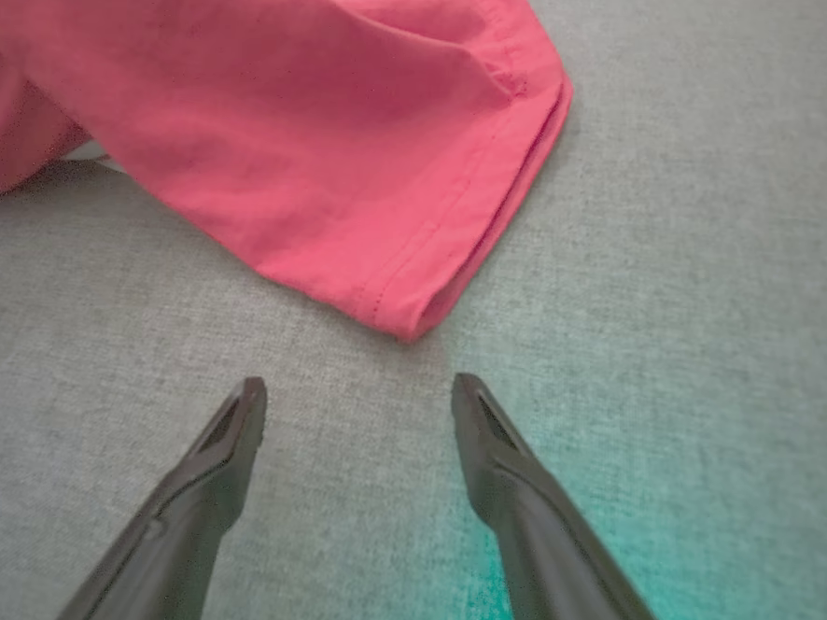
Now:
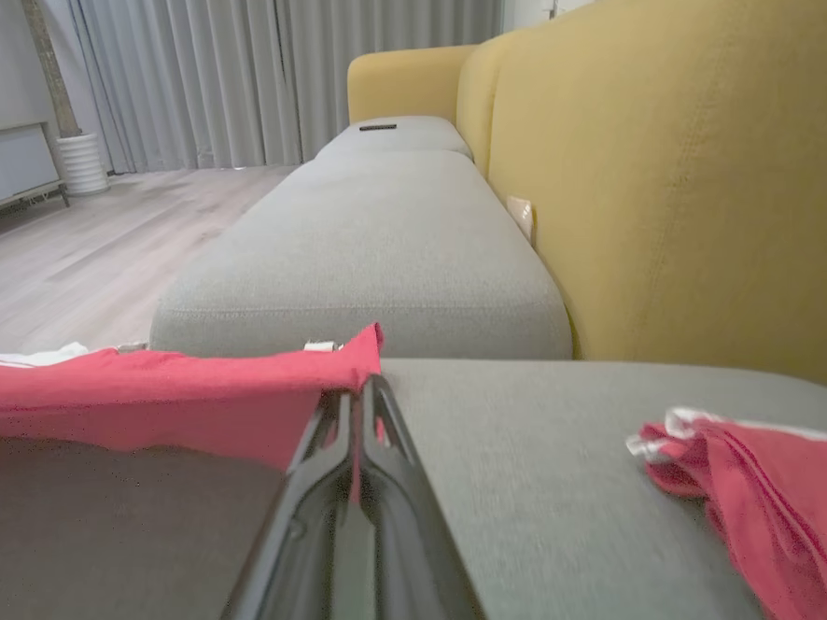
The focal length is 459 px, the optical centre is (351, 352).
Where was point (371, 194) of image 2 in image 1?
out of view
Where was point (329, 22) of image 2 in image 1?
out of view
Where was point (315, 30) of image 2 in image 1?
out of view
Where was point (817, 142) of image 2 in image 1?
out of view
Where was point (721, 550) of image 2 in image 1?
out of view
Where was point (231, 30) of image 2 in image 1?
out of view
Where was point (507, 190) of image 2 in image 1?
out of view
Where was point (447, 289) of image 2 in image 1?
out of view
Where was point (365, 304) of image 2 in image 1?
out of view
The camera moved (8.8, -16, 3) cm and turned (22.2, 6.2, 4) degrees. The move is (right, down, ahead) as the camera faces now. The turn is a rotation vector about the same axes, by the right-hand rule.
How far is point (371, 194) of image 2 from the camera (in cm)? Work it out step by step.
Same point in image 1: out of view, so can't triangulate
Depth by eye ≈ 89.5 cm
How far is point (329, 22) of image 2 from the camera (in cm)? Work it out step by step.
Same point in image 1: out of view, so can't triangulate
Depth by eye ≈ 313.3 cm
